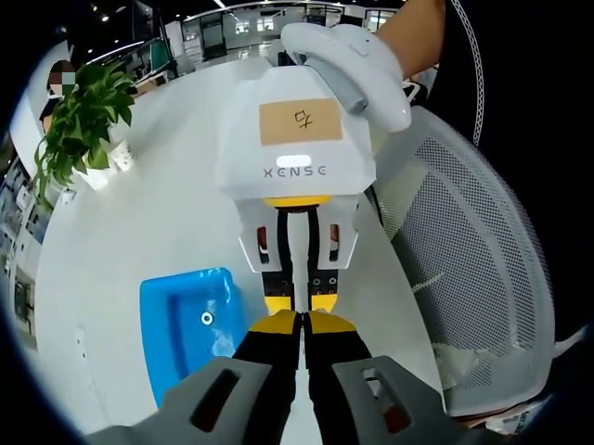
farthest of the point at (407, 82) and the blue container @ (186, 325): the point at (407, 82)
farthest of the point at (358, 146) and the point at (295, 227): the point at (295, 227)
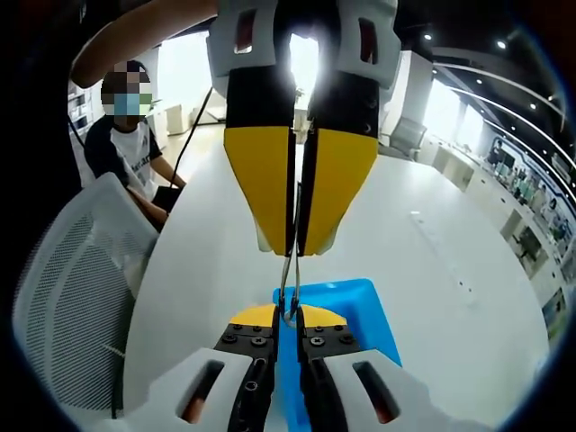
farthest of the point at (157, 190) and the person @ (136, 135): the point at (157, 190)
farthest of the point at (422, 137) and the point at (420, 238): the point at (422, 137)
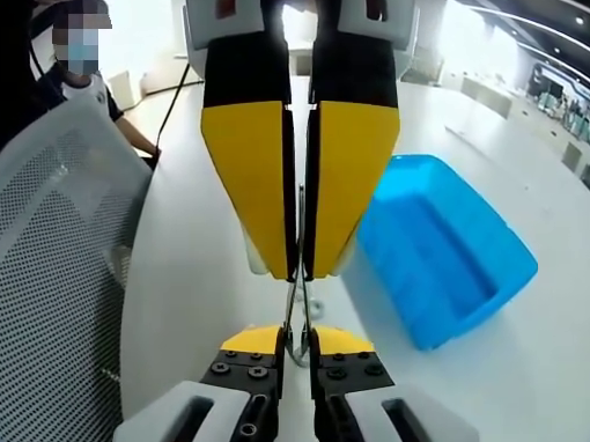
farthest of the point at (449, 86) and the point at (225, 356): the point at (449, 86)
farthest of the point at (346, 117) and the point at (142, 257): the point at (142, 257)
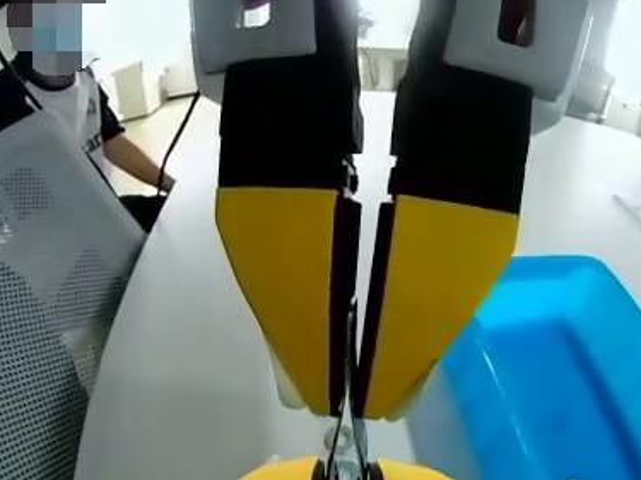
farthest of the point at (570, 173) and the point at (587, 400): the point at (570, 173)
farthest of the point at (182, 390) and the point at (106, 183): the point at (106, 183)
